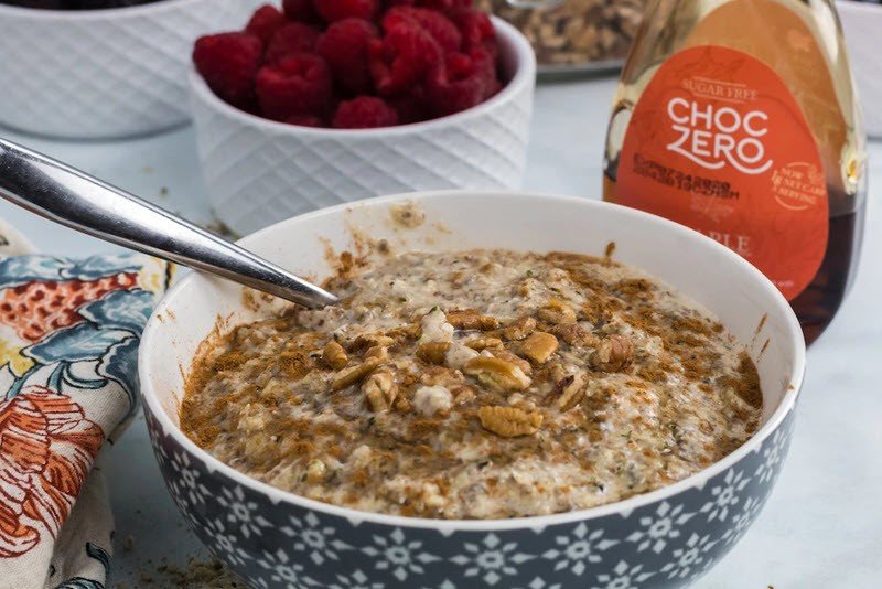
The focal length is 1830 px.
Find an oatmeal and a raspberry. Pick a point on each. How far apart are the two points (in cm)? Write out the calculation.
Oatmeal: pixel (476, 387), depth ≈ 39.7 cm
Raspberry: pixel (348, 53), depth ≈ 54.4 cm
Offset in the image plane ≈ 9.8 cm
Depth offset = 54.4 - 39.7 = 14.7 cm
Total distance = √(offset in the image plane² + depth offset²) = √(9.8² + 14.7²) = 17.7 cm
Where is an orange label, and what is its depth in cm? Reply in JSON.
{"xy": [730, 162], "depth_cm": 48.4}
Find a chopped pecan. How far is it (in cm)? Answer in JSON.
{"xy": [497, 373], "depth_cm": 39.6}
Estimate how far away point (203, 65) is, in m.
0.568
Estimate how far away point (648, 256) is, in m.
0.455
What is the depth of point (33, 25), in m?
0.604
